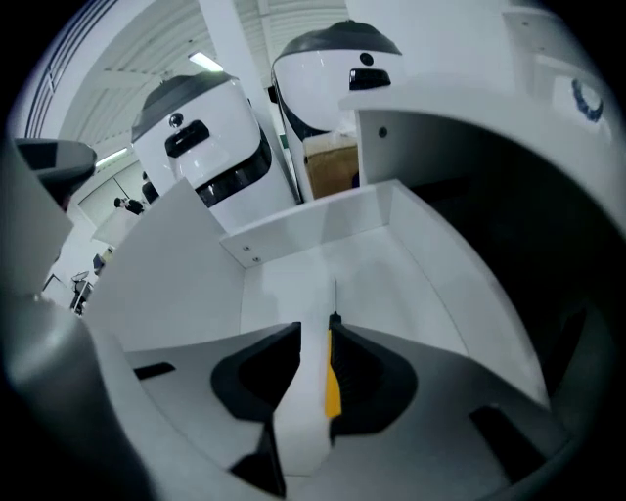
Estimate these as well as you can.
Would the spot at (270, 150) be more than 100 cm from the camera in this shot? no
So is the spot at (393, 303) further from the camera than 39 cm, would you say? no
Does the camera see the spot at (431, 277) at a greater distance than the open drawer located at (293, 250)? no
